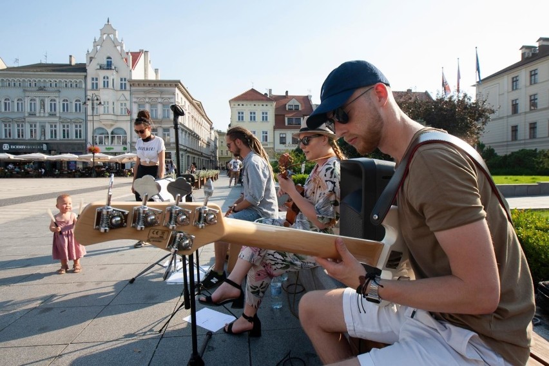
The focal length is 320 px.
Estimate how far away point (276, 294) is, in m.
3.427
